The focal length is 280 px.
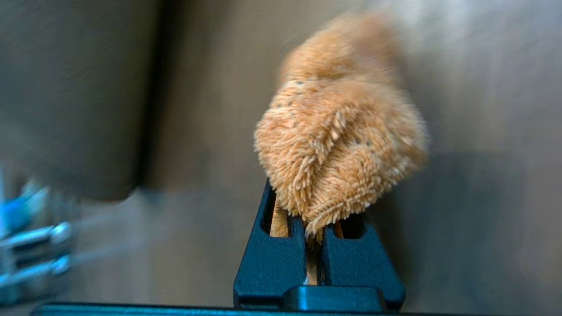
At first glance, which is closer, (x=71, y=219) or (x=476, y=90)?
(x=476, y=90)

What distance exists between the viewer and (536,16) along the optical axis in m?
0.104

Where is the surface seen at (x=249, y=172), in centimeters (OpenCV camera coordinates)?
(-2.9, 1.2, 24.5)

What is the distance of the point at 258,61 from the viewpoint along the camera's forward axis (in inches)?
8.47

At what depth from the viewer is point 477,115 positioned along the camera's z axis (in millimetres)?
123

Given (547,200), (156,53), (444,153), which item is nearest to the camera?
(547,200)

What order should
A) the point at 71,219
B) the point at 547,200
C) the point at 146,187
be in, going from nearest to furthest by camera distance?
the point at 547,200 < the point at 146,187 < the point at 71,219

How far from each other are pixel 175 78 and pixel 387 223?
256 millimetres

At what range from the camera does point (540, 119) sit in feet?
0.356

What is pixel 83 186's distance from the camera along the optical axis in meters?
0.329

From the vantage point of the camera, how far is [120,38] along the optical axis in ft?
0.818

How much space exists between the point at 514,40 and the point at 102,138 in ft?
1.144

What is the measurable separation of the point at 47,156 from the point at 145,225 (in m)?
0.185

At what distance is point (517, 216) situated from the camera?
0.119 m

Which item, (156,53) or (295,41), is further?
(156,53)

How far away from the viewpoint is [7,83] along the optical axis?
223mm

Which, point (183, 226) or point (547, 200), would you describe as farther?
point (183, 226)

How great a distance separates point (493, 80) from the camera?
116 millimetres

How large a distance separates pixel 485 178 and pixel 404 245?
55mm

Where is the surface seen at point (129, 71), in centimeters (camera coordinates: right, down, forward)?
(-15.3, -8.8, 28.0)

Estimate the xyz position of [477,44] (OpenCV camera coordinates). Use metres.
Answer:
(0.083, -0.049, 0.118)

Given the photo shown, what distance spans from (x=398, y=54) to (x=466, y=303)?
0.130 metres

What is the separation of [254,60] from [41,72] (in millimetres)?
174
